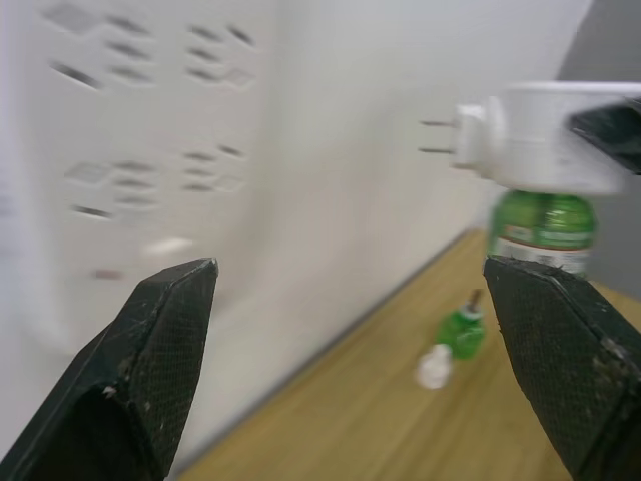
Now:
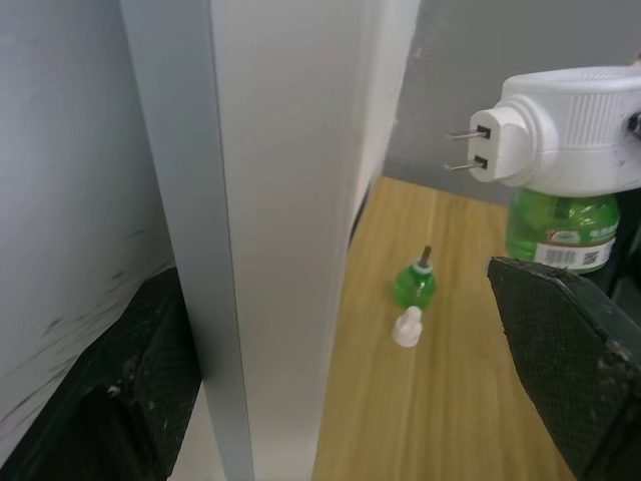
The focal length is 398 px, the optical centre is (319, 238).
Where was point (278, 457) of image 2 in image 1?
hidden
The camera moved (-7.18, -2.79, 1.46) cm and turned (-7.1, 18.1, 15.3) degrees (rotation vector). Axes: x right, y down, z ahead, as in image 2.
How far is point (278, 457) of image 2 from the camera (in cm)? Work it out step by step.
Match in image 1: hidden, so can't triangulate
Estimated depth ≈ 10.3 cm
